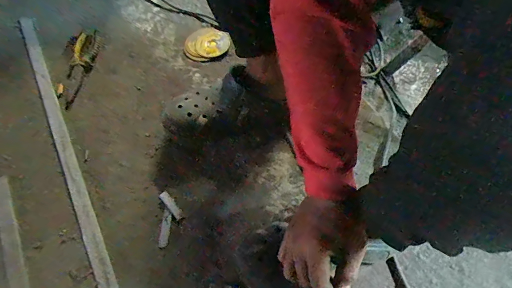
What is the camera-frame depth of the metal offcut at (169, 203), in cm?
53.2
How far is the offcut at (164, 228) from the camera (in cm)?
51.4
